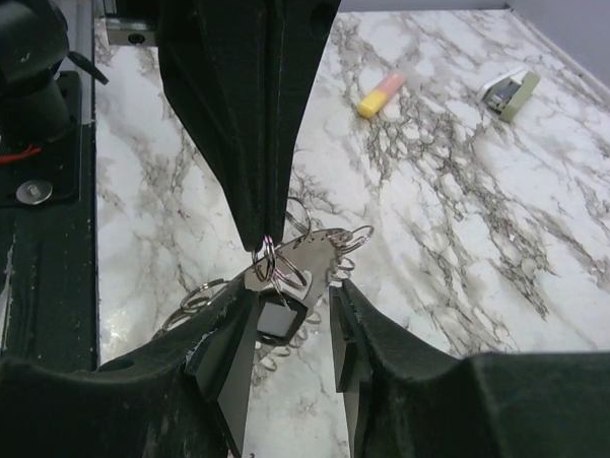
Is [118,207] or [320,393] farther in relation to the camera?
[118,207]

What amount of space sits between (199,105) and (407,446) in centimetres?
13.7

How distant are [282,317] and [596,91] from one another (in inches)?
26.85

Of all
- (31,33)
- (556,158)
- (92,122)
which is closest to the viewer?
(31,33)

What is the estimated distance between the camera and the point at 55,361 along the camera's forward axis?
289 mm

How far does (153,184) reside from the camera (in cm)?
39.7

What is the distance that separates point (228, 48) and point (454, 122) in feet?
1.521

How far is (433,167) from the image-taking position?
45.9 cm

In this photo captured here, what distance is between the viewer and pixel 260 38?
0.114 m

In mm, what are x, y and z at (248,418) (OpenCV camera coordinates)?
(-41, 136, 282)

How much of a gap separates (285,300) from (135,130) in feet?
1.179

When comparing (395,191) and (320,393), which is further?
(395,191)

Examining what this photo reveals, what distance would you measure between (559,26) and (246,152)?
2.614 feet

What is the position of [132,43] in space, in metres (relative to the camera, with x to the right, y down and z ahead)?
(-0.066, -0.071, 0.152)

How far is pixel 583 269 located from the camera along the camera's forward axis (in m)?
0.397

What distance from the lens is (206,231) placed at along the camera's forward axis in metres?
0.371

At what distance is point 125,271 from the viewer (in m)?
0.338

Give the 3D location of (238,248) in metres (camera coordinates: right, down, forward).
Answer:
(-0.061, 0.018, 0.365)

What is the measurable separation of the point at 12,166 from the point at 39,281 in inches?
5.30

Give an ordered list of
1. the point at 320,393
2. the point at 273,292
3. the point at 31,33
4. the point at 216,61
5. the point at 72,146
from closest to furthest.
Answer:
the point at 216,61, the point at 273,292, the point at 320,393, the point at 31,33, the point at 72,146

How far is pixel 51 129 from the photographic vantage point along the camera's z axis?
0.394 m

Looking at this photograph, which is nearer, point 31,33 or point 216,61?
point 216,61

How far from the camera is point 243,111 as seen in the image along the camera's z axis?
0.121 meters
